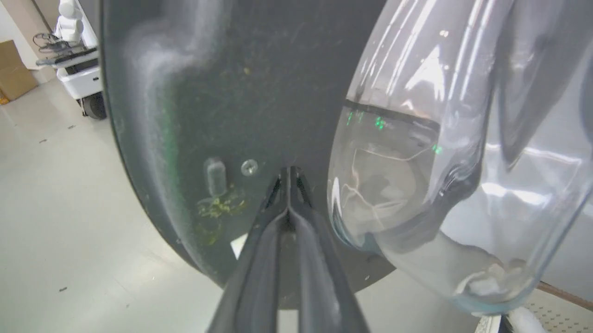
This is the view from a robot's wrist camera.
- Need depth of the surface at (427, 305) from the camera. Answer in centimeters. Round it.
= 48
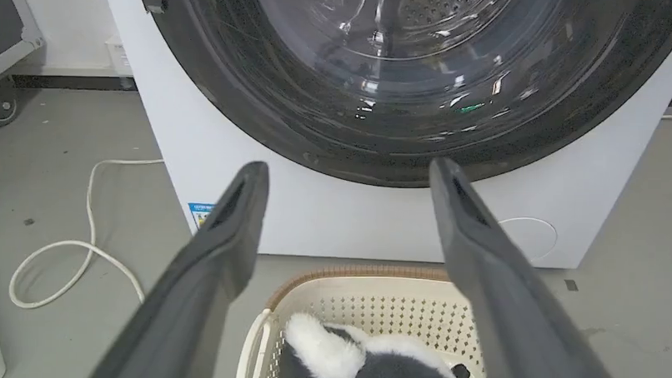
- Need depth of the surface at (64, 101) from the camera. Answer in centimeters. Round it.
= 111
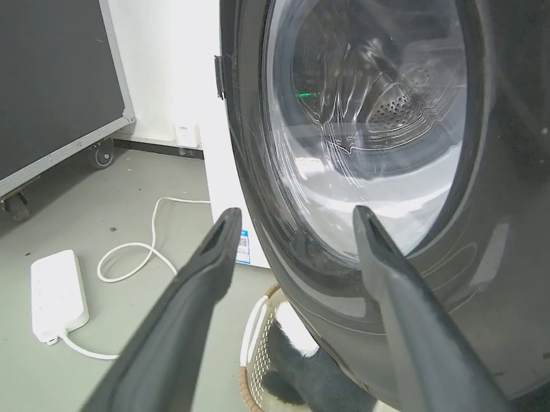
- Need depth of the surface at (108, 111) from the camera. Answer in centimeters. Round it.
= 107
